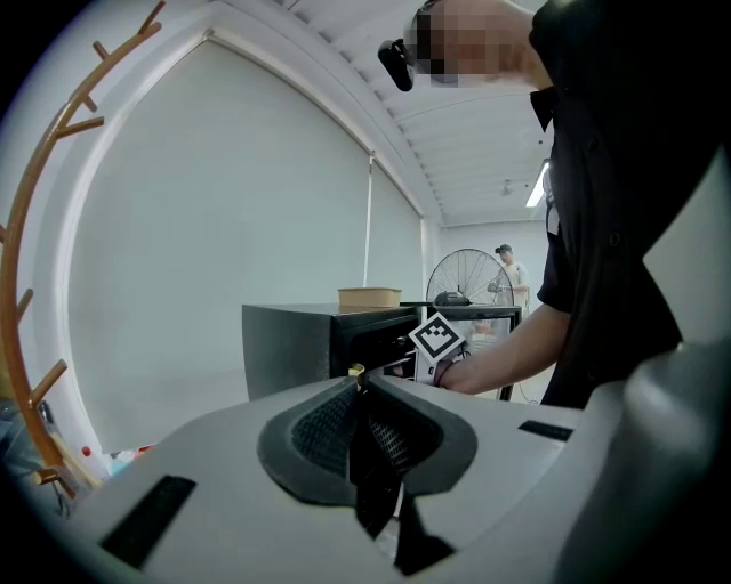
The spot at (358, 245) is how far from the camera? 1.40m
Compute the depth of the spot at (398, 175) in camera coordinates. 1.82m
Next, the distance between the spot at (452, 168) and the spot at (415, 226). 1.04m
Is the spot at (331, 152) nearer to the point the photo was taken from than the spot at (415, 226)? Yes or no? yes
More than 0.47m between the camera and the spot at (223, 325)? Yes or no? yes
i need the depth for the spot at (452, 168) 1.94m
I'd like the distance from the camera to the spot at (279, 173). 0.77m
